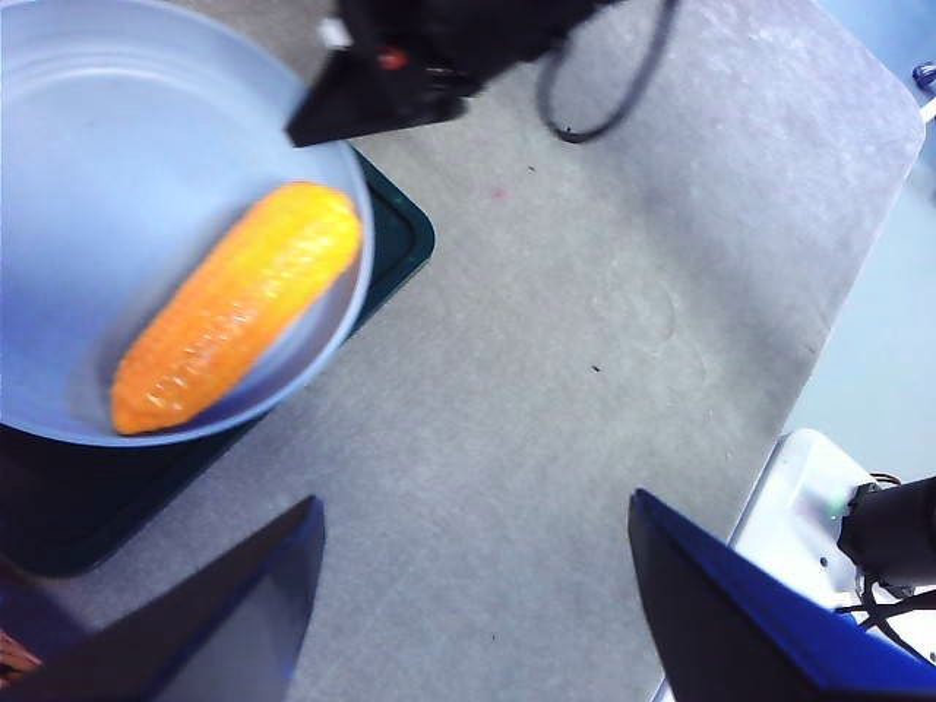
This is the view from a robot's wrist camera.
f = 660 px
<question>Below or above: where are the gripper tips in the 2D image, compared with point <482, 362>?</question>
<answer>Below.</answer>
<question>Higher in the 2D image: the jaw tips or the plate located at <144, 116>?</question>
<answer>The plate located at <144, 116>.</answer>
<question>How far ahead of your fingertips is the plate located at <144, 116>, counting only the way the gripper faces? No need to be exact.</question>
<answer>8in.</answer>
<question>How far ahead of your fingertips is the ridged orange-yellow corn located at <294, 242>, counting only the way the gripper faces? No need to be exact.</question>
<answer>7in.</answer>
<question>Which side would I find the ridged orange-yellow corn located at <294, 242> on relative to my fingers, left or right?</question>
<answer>Left.</answer>
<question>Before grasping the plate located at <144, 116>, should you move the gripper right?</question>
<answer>No.</answer>
